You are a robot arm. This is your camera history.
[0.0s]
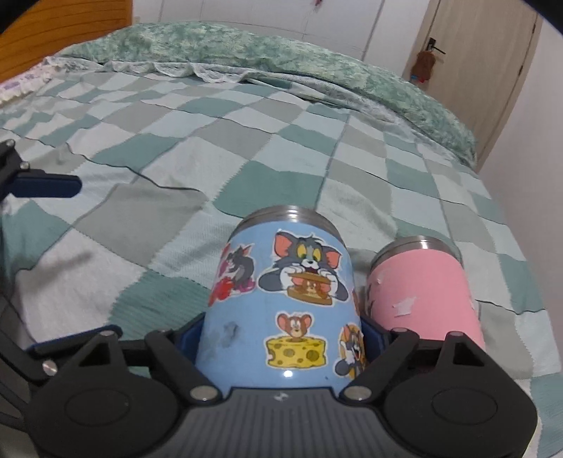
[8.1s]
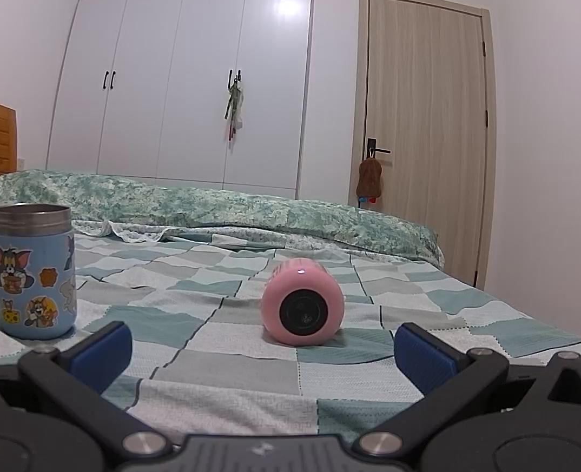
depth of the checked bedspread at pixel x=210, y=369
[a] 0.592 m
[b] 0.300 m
b
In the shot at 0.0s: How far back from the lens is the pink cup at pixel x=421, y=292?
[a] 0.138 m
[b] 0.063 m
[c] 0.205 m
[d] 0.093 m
a
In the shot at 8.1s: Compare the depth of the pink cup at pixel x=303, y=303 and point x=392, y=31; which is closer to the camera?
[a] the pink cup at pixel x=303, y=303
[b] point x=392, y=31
a
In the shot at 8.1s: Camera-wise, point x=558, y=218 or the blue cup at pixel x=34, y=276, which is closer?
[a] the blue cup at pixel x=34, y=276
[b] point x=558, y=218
a
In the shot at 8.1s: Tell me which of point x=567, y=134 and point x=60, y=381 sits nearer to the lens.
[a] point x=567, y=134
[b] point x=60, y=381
b
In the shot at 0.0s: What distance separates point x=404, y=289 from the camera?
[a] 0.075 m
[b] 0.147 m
b
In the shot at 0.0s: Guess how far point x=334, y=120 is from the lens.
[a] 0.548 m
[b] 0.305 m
a
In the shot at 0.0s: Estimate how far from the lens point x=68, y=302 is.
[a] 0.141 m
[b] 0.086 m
a
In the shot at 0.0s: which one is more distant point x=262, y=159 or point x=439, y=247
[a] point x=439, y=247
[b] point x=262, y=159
b
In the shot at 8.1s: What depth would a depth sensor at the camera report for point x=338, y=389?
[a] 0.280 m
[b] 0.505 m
a
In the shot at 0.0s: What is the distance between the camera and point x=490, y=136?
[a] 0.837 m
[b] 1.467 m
b
